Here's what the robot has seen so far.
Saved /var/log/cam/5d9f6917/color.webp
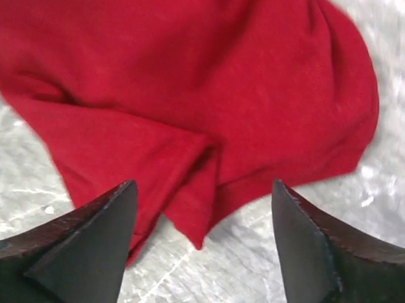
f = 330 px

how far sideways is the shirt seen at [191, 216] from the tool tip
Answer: 1.0 cm to the left
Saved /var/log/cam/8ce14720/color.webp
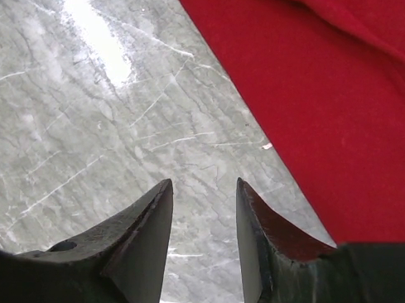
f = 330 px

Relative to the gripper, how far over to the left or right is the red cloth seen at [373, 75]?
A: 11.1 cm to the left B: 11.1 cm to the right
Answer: B: 11.1 cm to the right
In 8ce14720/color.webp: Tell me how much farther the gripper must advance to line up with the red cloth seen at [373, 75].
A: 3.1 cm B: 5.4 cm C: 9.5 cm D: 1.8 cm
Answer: C: 9.5 cm
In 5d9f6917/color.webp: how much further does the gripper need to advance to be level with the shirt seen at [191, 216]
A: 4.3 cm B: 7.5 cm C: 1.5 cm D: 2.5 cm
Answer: D: 2.5 cm
